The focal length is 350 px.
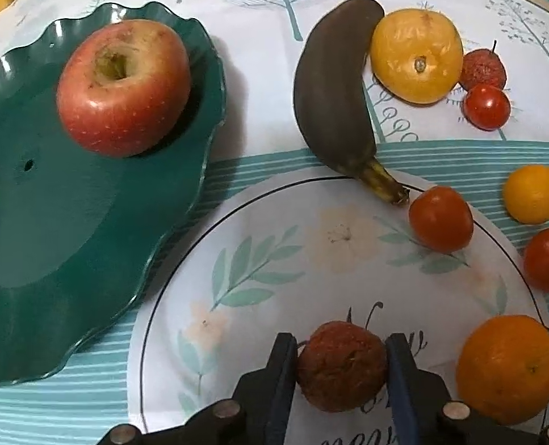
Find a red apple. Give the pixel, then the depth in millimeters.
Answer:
(125, 88), 125 millimeters

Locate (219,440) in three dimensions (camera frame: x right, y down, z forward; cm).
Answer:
(-1.4, 4.8, 6.7)

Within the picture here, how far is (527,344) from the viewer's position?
94 mm

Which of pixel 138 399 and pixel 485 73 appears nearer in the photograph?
pixel 138 399

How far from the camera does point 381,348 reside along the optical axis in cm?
10.6

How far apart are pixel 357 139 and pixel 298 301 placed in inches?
2.93

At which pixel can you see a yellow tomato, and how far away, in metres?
(533, 192), 0.132 metres

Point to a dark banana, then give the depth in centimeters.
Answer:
[337, 88], 15.2 centimeters

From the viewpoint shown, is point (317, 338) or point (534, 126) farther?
point (534, 126)

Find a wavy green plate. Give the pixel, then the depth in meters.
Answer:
(53, 269), 0.147 meters

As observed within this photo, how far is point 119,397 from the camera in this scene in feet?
0.422

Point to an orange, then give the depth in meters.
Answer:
(507,369), 0.093 meters

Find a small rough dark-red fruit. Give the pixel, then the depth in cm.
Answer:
(342, 364), 9.8 cm

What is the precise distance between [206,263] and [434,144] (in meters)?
0.131

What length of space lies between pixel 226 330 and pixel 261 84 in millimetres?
132

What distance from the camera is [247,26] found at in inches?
8.37

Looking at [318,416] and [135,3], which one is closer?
[318,416]

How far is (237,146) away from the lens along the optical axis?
0.567 ft

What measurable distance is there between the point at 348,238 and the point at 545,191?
10.1 cm

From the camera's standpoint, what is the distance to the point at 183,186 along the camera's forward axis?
142 mm

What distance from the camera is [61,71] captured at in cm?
19.6

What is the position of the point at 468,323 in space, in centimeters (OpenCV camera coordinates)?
(8.6, 4.5, 13.4)

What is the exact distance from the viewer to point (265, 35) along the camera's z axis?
208mm
